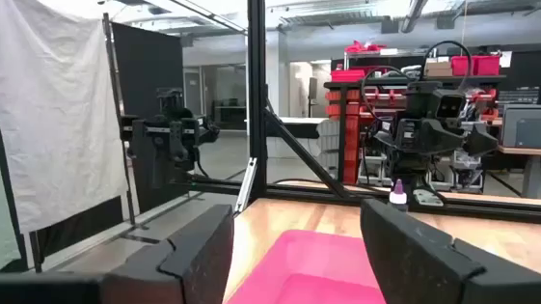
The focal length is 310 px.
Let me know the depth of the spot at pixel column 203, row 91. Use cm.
Maybe 473.1 cm.
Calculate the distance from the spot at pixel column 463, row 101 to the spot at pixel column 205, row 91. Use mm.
~4441 mm
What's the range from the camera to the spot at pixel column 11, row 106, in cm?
It's about 144.9 cm away.
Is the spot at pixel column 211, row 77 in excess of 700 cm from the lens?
No.
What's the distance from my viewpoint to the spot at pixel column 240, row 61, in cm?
Roughly 467.7 cm from the viewpoint.
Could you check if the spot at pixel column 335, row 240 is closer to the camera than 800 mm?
Yes.
